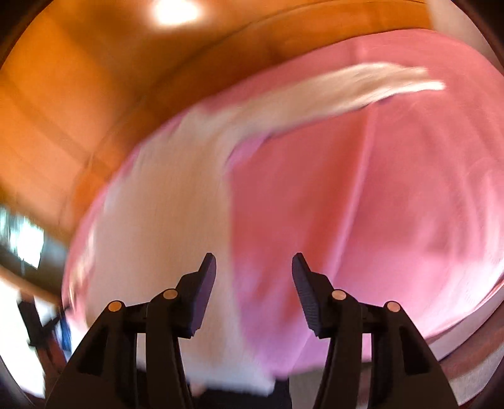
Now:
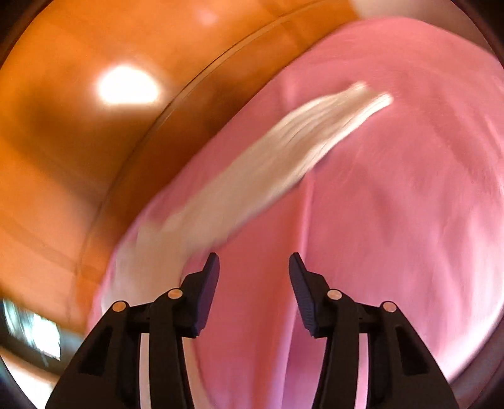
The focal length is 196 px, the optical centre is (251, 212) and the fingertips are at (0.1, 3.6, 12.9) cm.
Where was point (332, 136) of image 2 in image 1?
[395, 87]
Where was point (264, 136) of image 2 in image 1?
[333, 72]
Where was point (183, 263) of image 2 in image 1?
[228, 154]
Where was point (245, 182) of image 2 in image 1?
[311, 97]
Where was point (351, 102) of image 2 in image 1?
[412, 75]
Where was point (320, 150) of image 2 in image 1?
[383, 92]
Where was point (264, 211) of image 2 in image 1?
[329, 117]
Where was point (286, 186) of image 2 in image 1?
[352, 106]
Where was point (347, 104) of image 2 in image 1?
[410, 75]
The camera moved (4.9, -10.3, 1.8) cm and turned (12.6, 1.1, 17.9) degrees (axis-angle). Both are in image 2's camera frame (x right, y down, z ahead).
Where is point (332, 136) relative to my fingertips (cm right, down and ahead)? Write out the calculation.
Same point in image 1: (395, 87)
Lens distortion: too large to triangulate
Estimated depth ≈ 22.0 cm
Right of the camera ≈ 10.2 cm
Down from the camera ≈ -9.7 cm
From the fingertips = (right, down, depth) - fingertips = (10.2, -9.7, 22.0) - (0.1, 3.6, 12.9) = (10.1, -13.3, 9.1) cm
Between the fingers? no
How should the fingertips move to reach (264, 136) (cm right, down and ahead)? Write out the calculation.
Same point in image 1: (333, 72)
Lens distortion: too large to triangulate
Estimated depth ≈ 30.7 cm
Right of the camera ≈ 2.1 cm
Down from the camera ≈ -12.6 cm
From the fingertips = (right, down, depth) - fingertips = (2.1, -12.6, 30.7) - (0.1, 3.6, 12.9) = (2.0, -16.2, 17.8) cm
Between the fingers? no
